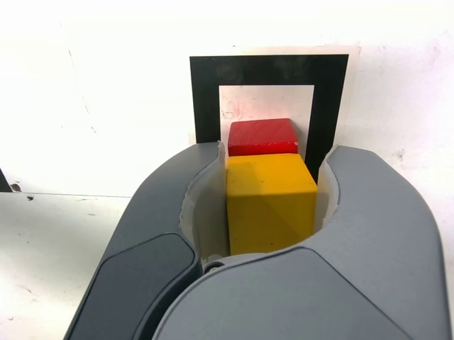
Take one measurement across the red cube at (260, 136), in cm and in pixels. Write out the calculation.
Real size ~ 4.0 cm
Edges: (228, 138), (296, 135)
Apparent size = sqrt((296 - 228)**2 + (138 - 135)**2) = 68 px
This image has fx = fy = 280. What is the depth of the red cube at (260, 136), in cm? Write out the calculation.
Depth = focal length * real size / apparent size = 280 * 4.0 / 68 = 16.5 cm
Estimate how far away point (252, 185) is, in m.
0.124
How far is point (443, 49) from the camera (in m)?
0.160
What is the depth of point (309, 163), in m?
0.204
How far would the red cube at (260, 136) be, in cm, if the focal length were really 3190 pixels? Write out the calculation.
Depth = focal length * real size / apparent size = 3190 * 4.0 / 68 = 187.6 cm
